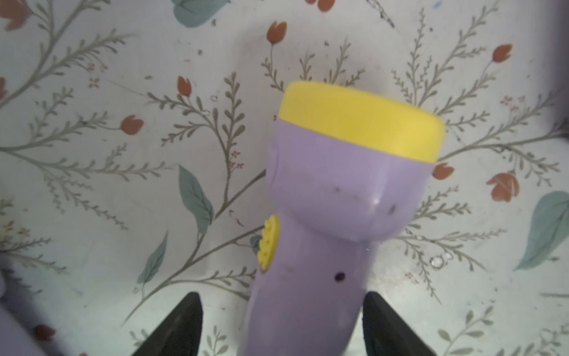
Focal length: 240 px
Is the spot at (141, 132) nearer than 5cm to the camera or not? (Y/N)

N

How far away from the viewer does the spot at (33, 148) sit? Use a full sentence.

The camera's distance to the spot at (33, 148) comes out to 10.7cm.

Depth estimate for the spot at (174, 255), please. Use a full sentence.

The spot at (174, 255) sits 11.0cm from the camera.

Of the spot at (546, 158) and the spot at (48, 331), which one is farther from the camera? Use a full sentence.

Given the spot at (48, 331) and the spot at (546, 158), the farther one from the lens is the spot at (48, 331).

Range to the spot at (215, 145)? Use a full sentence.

From the viewpoint of this photo, the spot at (215, 145) is 9.9cm away.

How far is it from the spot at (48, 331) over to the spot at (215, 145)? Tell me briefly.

Straight-line distance, the spot at (48, 331) to the spot at (215, 145): 12.5cm.

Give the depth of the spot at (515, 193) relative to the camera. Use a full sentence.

The range from the camera to the spot at (515, 193) is 9.2cm.

